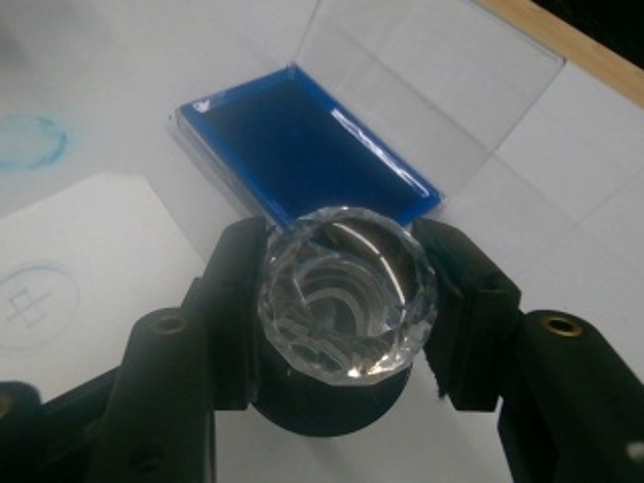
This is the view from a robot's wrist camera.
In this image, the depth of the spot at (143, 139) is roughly 24.8 cm.
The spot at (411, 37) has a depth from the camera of 23.6 cm.
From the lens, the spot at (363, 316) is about 8.6 cm away.
